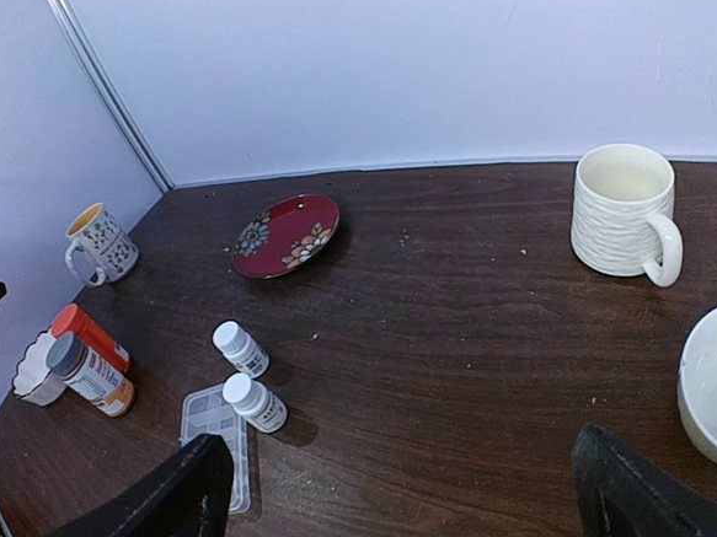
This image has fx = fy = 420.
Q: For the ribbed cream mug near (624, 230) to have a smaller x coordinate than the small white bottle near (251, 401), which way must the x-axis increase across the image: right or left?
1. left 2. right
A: 1
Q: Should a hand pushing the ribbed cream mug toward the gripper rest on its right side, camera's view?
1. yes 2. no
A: 1
